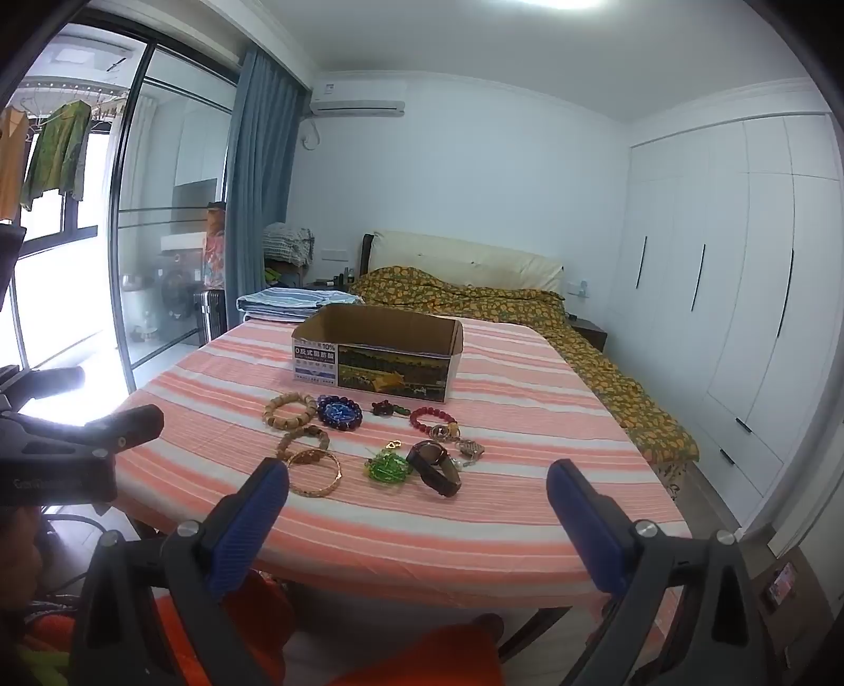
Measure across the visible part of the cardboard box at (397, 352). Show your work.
Physical size ≈ 28.2 cm
Endpoints: (292, 337), (458, 361)
Apparent size = √((458 - 292)² + (361 - 337)²) = 168 px
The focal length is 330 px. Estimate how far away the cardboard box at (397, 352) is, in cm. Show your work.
Depth = focal length × physical size / apparent size = 330 × 28.2 / 168 = 55.4 cm
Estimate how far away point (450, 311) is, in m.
2.297
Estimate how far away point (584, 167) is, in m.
2.290
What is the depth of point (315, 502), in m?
0.311
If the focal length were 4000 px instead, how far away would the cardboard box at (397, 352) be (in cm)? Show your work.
Depth = focal length × physical size / apparent size = 4000 × 28.2 / 168 = 671.4 cm
